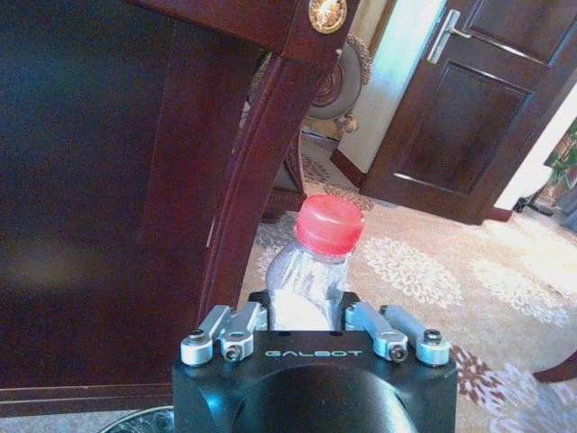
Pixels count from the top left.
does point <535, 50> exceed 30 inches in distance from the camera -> yes
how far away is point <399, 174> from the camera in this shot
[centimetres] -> 191.5 centimetres
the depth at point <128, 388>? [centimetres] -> 64.6 centimetres
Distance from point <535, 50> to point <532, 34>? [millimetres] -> 75 millimetres
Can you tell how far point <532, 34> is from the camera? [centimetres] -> 163.2 centimetres
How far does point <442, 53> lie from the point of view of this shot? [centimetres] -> 161.0 centimetres
